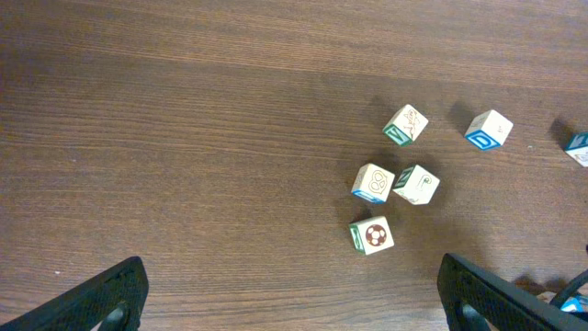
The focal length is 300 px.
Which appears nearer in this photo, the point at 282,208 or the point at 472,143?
the point at 282,208

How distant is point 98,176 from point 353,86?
0.964 ft

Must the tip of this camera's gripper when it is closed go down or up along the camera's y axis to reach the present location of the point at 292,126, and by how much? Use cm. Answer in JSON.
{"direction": "up", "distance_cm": 7.8}

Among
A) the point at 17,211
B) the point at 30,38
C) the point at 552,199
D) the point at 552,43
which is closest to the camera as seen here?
the point at 17,211

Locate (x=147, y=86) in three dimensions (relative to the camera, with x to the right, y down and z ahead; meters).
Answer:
(-0.162, -0.087, 0.325)

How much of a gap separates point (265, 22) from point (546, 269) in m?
0.44

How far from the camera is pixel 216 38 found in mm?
346

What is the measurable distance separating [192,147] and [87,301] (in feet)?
0.86

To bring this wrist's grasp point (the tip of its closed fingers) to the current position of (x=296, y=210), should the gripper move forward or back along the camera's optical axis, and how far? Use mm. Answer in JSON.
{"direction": "forward", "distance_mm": 223}

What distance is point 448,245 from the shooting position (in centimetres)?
33.1

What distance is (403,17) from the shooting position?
383 mm

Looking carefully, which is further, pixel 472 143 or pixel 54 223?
pixel 472 143

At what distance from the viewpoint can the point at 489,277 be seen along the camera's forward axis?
3.09 inches

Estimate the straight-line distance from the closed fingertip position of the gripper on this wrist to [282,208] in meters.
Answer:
0.22

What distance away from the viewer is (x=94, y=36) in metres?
0.33

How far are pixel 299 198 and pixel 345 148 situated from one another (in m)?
0.08

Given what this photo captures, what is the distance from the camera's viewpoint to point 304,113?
1.119 ft

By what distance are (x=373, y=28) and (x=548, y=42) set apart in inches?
9.84

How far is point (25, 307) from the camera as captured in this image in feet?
0.89

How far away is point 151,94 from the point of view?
0.32m

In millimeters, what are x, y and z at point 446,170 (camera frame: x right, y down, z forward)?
(178, 5, 349)

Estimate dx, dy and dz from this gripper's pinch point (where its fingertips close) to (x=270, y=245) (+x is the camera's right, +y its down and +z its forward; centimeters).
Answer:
(-2.4, 4.9, 21.3)

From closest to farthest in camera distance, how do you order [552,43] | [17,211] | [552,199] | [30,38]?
[17,211] < [30,38] < [552,199] < [552,43]

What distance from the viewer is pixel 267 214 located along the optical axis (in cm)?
31.4

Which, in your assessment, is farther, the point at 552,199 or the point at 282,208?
the point at 552,199

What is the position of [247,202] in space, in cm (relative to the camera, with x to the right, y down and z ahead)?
(-5.0, 3.8, 31.4)

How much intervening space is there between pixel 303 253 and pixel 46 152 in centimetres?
28.2
